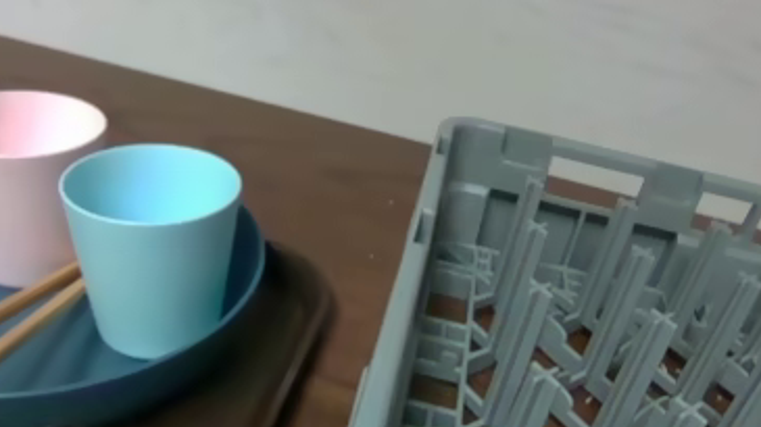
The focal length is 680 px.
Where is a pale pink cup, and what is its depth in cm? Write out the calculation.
Pixel: (9, 136)
Edge pixels: (3, 91), (64, 262)
Apparent size = sqrt((64 - 3)^2 + (262 - 91)^2) = 182 px
True size: about 9.2 cm
Depth = focal length * true size / apparent size = 680 * 9.2 / 182 = 34.4 cm
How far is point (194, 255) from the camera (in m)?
0.282
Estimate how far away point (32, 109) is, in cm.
34.1
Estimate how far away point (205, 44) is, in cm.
61.1
